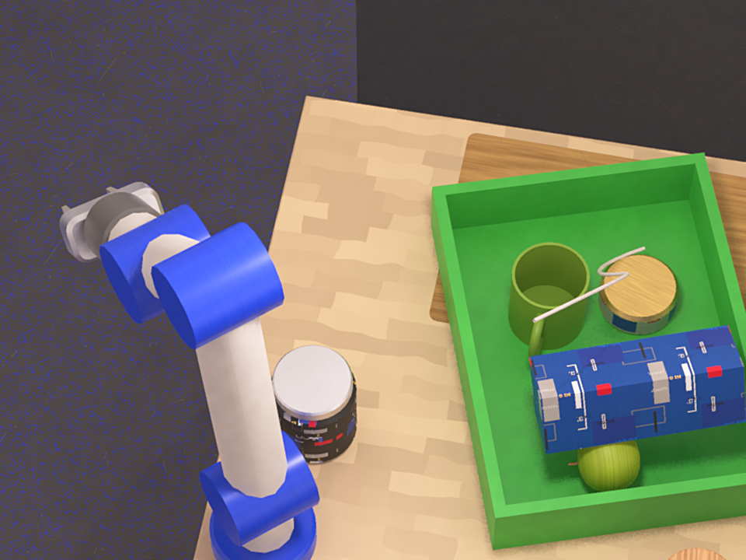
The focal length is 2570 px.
The distance from the camera to the jar located at (x=316, y=401) is 2.60 metres.
From the jar located at (x=316, y=401) to the box located at (x=638, y=389) it is 0.32 metres.
The photo places pixel (x=593, y=368) at a depth of 2.60 metres.
Pixel (x=571, y=441) lies at roughly 2.60 metres from the camera.
The depth of the mug located at (x=545, y=290) is 2.79 metres.
From the can located at (x=639, y=295) to the mug located at (x=545, y=290) it is 0.11 metres.
The depth at the can located at (x=639, y=295) is 2.75 metres.
The depth of pixel (x=661, y=197) is 2.84 metres.
